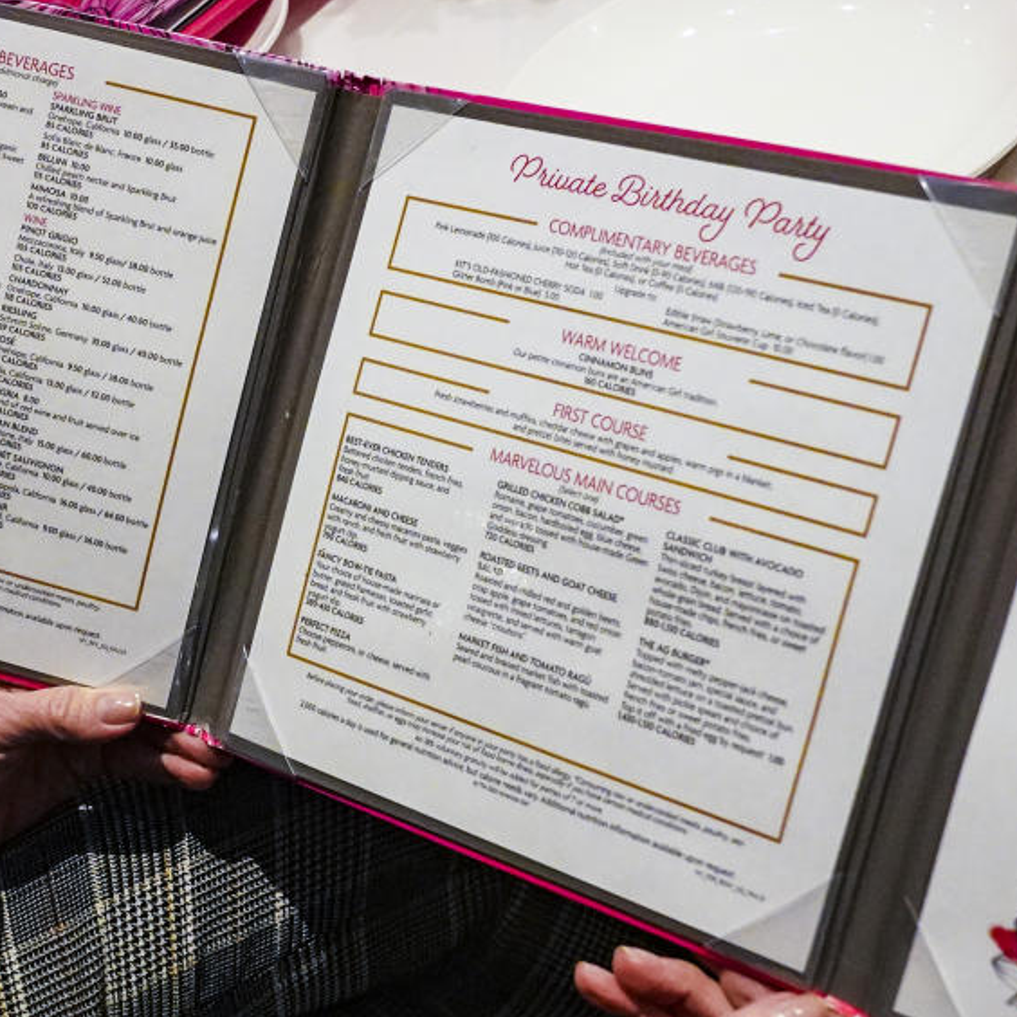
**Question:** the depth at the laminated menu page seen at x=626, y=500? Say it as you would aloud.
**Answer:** twenty-three inches

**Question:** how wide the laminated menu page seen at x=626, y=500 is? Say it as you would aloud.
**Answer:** nine inches

